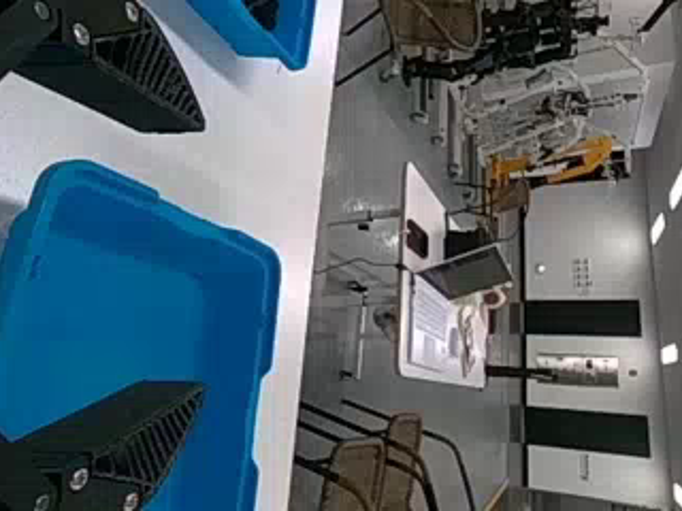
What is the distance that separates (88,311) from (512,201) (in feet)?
14.305

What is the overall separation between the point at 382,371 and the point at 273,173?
2453 mm

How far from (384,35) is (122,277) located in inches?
124.52

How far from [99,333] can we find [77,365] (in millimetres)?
28

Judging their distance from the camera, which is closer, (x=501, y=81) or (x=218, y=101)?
(x=218, y=101)

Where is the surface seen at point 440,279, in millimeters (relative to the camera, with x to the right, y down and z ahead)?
(294, 72, 1349)

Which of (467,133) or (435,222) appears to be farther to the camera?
(467,133)

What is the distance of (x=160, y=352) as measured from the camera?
426 millimetres

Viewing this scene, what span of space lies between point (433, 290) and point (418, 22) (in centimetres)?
139.7

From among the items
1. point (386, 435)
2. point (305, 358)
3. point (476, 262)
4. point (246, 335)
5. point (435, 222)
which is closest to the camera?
point (246, 335)

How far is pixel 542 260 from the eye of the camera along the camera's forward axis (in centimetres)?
759.7

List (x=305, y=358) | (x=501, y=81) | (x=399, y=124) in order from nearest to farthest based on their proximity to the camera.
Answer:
1. (x=305, y=358)
2. (x=399, y=124)
3. (x=501, y=81)

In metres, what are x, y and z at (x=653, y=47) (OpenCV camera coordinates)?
(3.968, -2.646, 5.565)

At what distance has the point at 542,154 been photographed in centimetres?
496.9

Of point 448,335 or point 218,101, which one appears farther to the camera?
point 448,335

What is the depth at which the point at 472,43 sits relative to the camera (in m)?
2.105

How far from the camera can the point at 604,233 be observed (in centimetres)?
721.0

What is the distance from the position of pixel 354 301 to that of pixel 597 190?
24.200ft

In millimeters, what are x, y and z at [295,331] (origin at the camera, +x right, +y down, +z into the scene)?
(-61, 102, 631)

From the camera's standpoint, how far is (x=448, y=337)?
1547mm

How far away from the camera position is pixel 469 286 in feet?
4.665

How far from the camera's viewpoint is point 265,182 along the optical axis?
0.584 m

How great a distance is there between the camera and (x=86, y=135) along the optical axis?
14.83 inches
